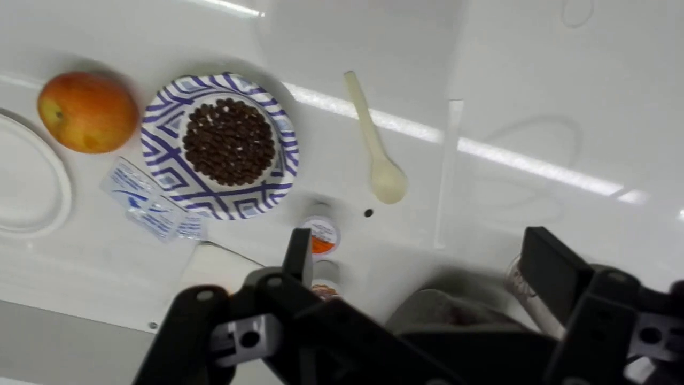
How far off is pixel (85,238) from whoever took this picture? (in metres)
0.467 m

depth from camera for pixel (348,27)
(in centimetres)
36.3 cm

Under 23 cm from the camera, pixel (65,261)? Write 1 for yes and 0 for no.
0

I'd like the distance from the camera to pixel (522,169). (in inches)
16.7 in

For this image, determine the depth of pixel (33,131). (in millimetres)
407 mm

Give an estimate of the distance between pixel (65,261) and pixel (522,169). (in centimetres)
55.0 cm

